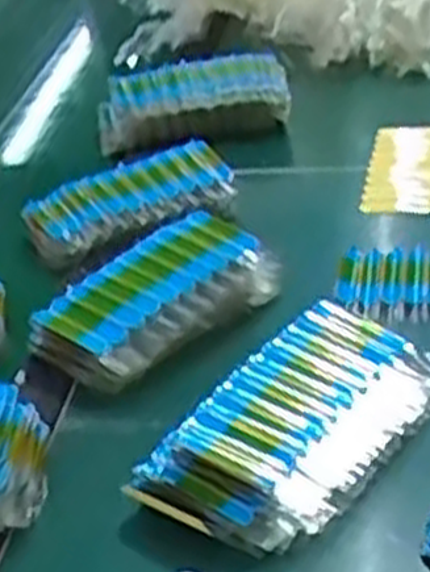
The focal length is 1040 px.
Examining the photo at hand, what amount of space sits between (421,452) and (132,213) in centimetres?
33.1

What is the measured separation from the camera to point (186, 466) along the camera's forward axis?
0.533 metres

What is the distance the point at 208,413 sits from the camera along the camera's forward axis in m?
0.546

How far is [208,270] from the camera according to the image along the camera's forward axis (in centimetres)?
69.8

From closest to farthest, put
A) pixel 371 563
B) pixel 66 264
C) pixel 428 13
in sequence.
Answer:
pixel 371 563 → pixel 66 264 → pixel 428 13

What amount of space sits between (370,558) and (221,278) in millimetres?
242

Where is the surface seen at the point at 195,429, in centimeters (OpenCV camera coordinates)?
(-1.0, 7.5, 54.1)

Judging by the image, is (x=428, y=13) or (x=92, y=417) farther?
(x=428, y=13)

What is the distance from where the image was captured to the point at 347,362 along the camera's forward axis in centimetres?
58.5

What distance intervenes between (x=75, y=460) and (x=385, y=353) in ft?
0.619

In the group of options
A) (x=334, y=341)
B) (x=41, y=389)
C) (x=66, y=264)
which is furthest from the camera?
(x=66, y=264)

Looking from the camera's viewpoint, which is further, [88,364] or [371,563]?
[88,364]

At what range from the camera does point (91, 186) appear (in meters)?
0.838

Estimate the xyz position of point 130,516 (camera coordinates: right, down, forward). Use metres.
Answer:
(-0.046, 0.123, 0.551)

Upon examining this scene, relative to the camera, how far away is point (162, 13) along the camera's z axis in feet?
3.682

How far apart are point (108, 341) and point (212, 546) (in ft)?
0.590

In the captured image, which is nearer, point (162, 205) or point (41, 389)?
point (41, 389)

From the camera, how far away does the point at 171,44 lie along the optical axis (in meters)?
1.146

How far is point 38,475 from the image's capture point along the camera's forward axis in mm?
574

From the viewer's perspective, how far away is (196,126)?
946 millimetres

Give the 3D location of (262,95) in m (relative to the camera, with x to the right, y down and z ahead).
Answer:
(0.042, -0.162, 0.935)

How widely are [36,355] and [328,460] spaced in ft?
0.767

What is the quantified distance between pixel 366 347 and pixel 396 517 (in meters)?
0.107
